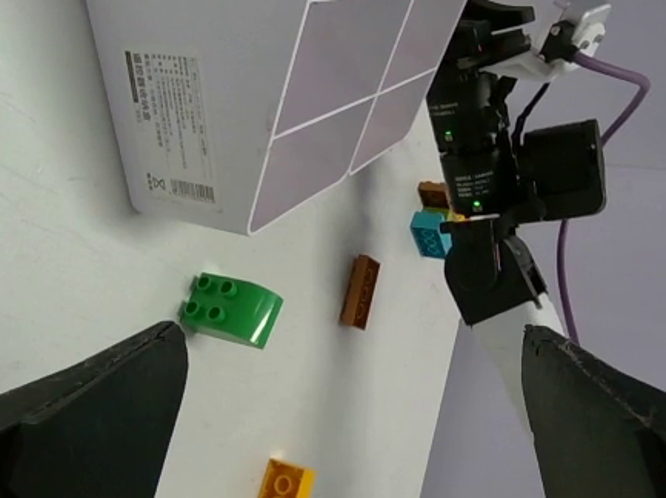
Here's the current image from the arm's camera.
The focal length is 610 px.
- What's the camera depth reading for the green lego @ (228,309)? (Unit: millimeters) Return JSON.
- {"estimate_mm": 335}
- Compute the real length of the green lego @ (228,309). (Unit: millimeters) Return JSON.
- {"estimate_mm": 51}
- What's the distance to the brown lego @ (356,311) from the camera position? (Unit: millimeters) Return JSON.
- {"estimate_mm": 529}
